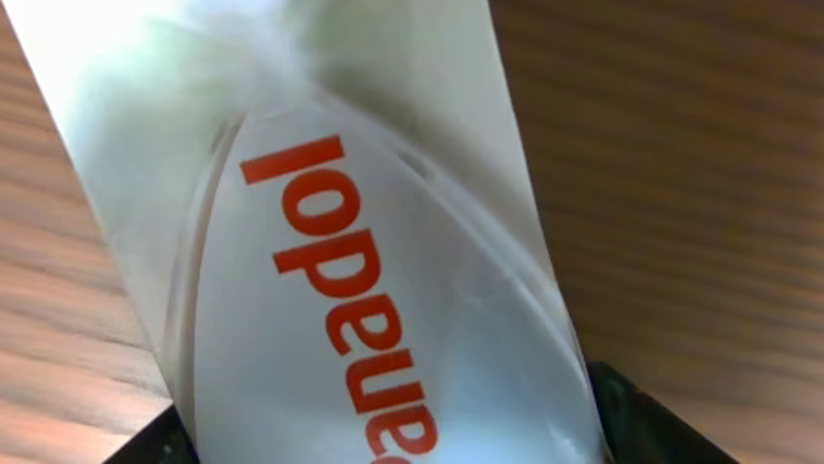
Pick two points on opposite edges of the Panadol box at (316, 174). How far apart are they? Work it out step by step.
Physical size: about 4.9 cm
Endpoints: (101, 230), (515, 123)
Size in the image = sqrt((515 - 101)^2 + (230 - 123)^2) = 428 px
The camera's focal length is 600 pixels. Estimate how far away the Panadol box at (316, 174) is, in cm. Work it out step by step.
Distance from the camera = focal length * physical size / size in the image = 600 * 4.9 / 428 = 6.9 cm
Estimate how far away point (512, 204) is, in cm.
6.9
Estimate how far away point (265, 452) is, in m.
0.07
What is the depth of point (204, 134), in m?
0.07
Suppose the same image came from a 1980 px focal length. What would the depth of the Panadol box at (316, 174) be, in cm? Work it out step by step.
Distance from the camera = focal length * physical size / size in the image = 1980 * 4.9 / 428 = 22.7 cm
